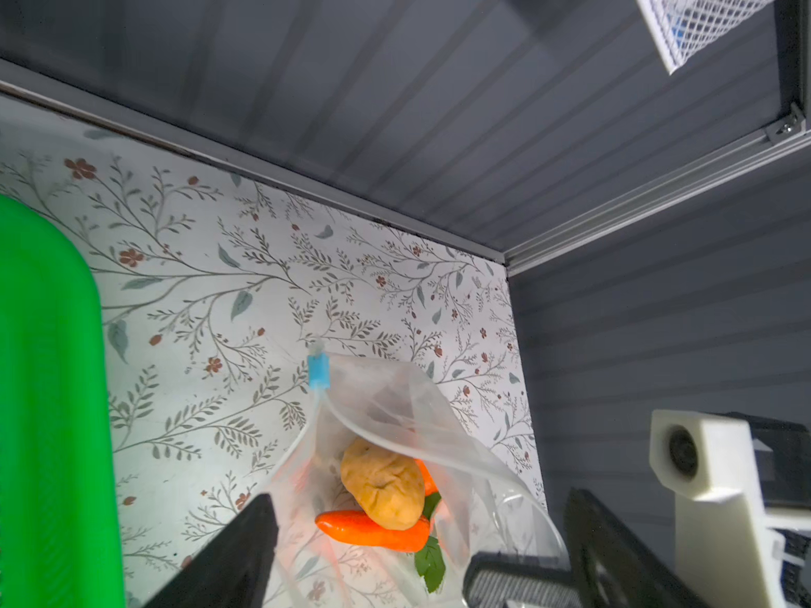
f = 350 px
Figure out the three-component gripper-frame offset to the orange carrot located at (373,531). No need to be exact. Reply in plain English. 4 cm to the left, 22 cm down and 14 cm forward from the fingertips.
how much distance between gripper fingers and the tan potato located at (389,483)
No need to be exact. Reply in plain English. Roughly 24 cm.
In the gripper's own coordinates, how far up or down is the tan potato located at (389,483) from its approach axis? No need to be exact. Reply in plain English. For the arm to point straight at the tan potato located at (389,483), its up/down shift in the gripper's frame is 18 cm down.
